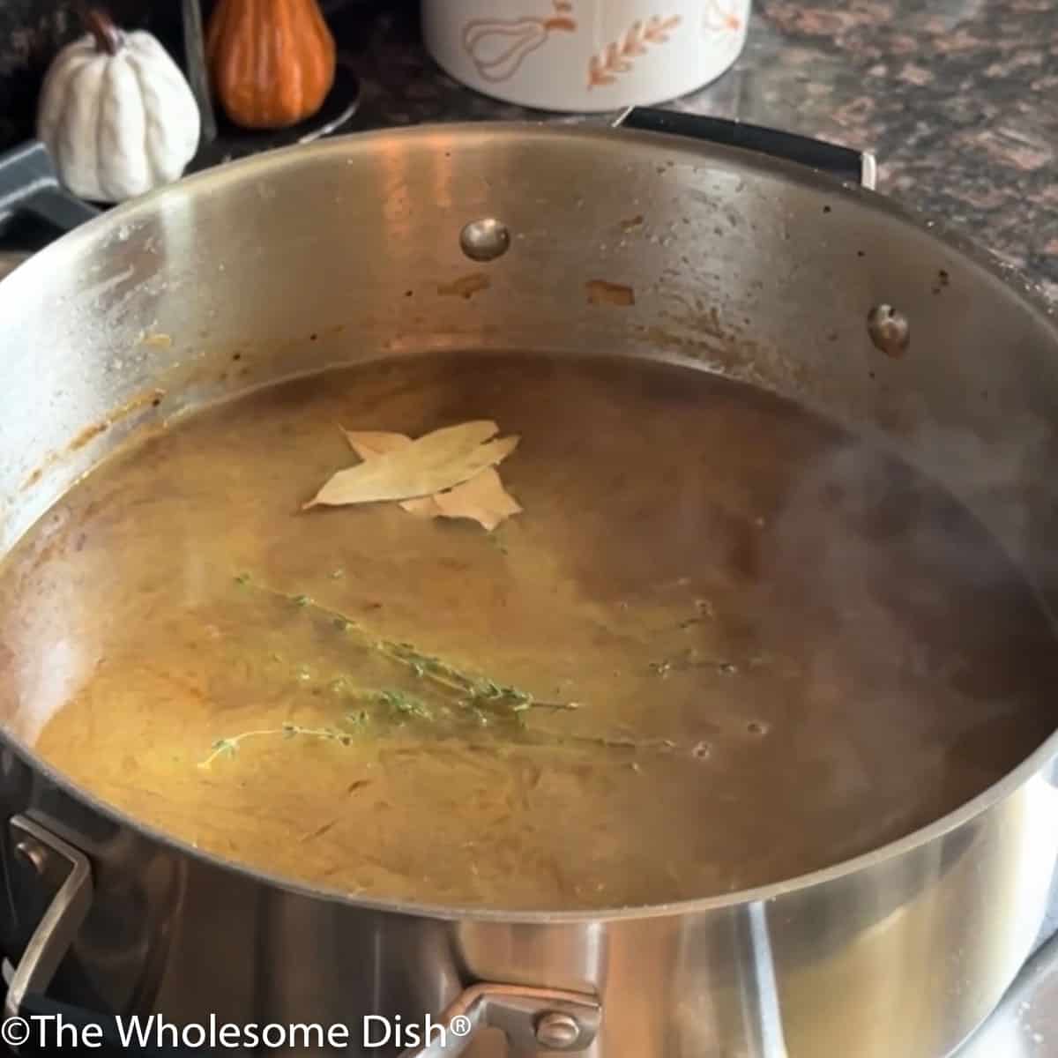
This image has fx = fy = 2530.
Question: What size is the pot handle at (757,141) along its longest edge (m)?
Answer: 0.091 metres

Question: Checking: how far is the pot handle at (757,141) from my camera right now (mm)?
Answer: 892 millimetres

